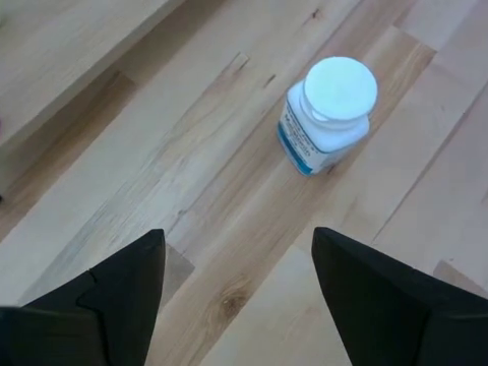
The distance separating the blue label seen at <298, 145> from the fingertips is 13.4cm.
